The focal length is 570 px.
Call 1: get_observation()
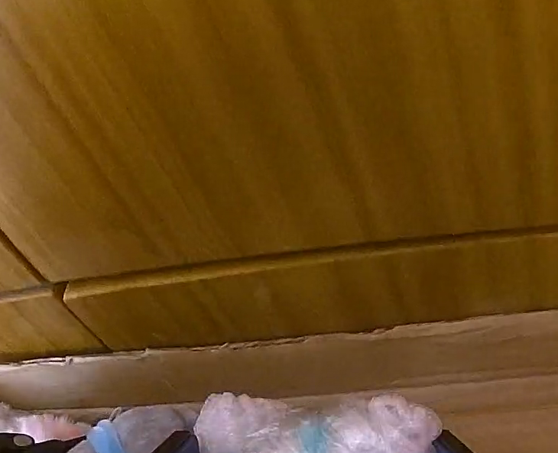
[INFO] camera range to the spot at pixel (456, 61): 94 mm.
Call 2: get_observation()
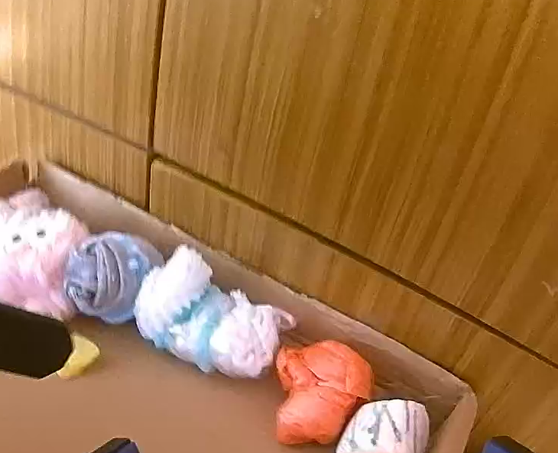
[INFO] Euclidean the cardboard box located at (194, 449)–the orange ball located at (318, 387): 68 mm.
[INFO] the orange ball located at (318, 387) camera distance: 266 mm.
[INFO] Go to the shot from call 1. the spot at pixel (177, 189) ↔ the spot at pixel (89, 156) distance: 22 mm.
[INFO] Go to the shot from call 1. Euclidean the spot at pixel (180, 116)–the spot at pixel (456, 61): 54 mm.
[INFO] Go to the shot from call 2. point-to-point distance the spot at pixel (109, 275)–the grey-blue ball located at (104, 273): 3 mm.
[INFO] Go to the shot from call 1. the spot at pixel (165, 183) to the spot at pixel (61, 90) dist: 32 mm.
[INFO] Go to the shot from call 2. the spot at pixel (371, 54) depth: 219 mm.
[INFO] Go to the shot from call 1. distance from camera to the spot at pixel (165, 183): 128 mm.
